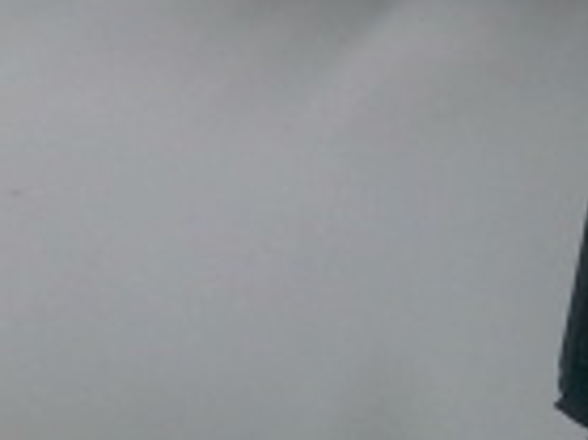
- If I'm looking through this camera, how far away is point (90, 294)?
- Approximately 7.1 in.
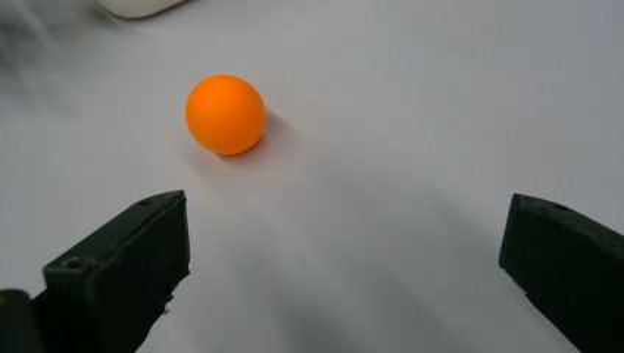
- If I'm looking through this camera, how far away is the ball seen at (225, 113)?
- Approximately 5.8 in.
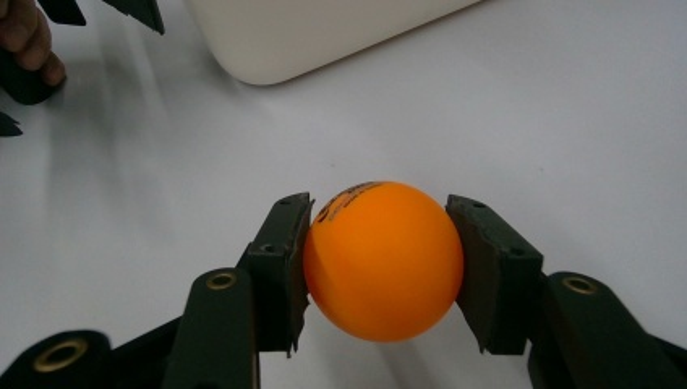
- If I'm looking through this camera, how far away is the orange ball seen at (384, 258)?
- Approximately 2.5 in.
